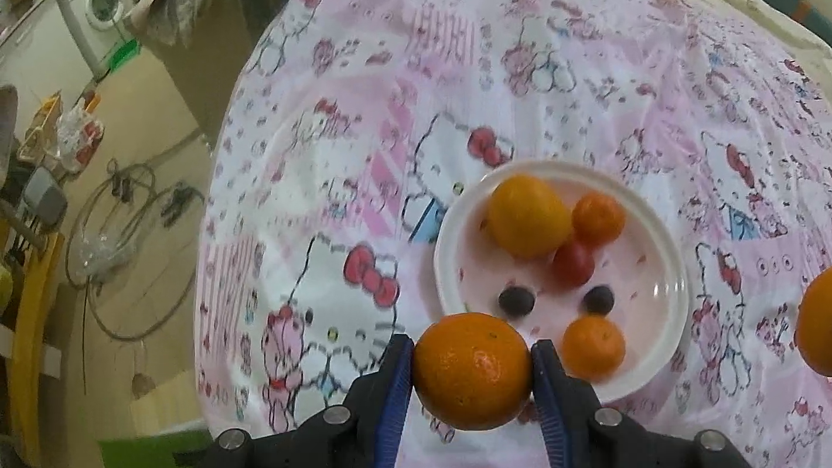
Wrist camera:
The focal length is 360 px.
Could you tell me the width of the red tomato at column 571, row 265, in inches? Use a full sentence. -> Side to side, the width of the red tomato at column 571, row 265 is about 1.3 in.
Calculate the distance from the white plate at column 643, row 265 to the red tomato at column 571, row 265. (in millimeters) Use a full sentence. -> The white plate at column 643, row 265 and the red tomato at column 571, row 265 are 75 mm apart.
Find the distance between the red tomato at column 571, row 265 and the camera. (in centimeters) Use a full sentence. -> The red tomato at column 571, row 265 has a depth from the camera of 25.7 cm.
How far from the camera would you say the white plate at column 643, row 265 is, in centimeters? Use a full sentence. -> Relative to the camera, the white plate at column 643, row 265 sits at a depth of 28.0 cm.
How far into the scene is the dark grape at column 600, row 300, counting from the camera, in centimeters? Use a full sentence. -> The camera is separated from the dark grape at column 600, row 300 by 25.5 cm.
